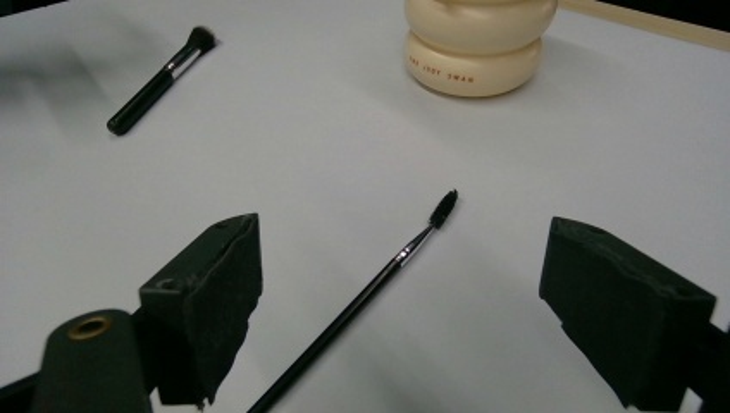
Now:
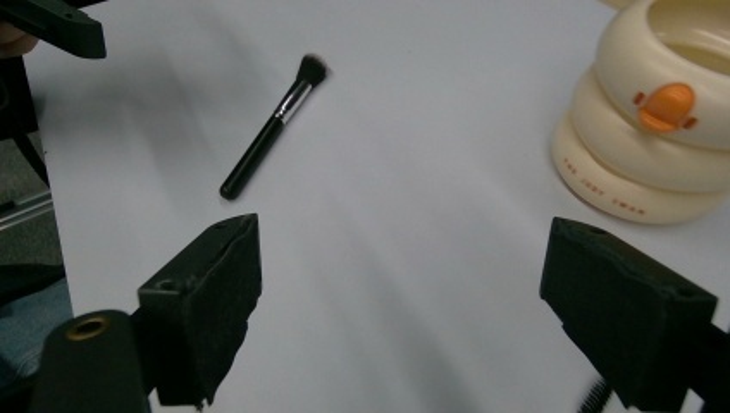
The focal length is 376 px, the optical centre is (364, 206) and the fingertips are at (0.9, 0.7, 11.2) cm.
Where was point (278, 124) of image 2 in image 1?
[168, 77]
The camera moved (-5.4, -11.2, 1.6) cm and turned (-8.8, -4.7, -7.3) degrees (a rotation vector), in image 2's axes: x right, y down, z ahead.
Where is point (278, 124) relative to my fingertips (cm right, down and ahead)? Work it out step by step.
Same point in image 1: (168, 77)
Lens distortion: small
Without the rotation = (168, 77) rotated by (8.8, 4.7, 7.3) degrees = (215, -9)
Disparity in y = -9 - 124 = -133 px
Pixels from centre = -9 - 206 = -215 px
Depth = (focal length * move down - pixels from centre * move ahead) / disparity = (376 * (-11.2) - (-215) * 1.6) / (-133) = (-4211.2 - (-344)) / (-133) = -3867.2 / (-133) = 29.1 cm
Right of the camera = (x - centre x) * depth / focal length = (278 - 364) * 29.1 / 376 = -6.7 cm
Down from the camera = (y - centre y) * depth / focal length = (124 - 206) * 29.1 / 376 = -6.3 cm
Offset = (right, down, depth) - fingertips = (-6.7, -6.3, 29.1) - (0.9, 0.7, 11.2) = (-7.6, -7.0, 17.9) cm
Is that point where the fingertips would close? no
